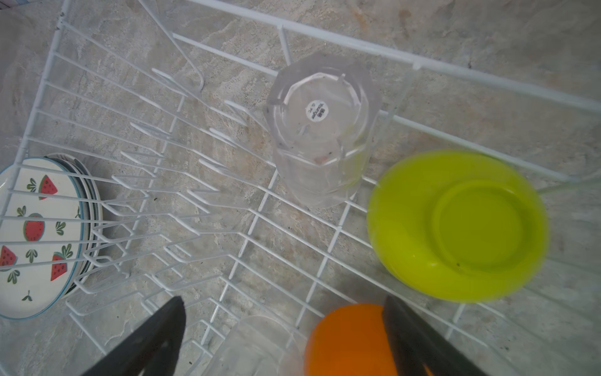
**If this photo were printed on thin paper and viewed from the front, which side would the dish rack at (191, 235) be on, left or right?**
left

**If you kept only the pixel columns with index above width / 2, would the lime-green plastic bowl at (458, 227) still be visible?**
yes

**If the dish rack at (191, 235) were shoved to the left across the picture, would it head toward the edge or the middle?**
the edge

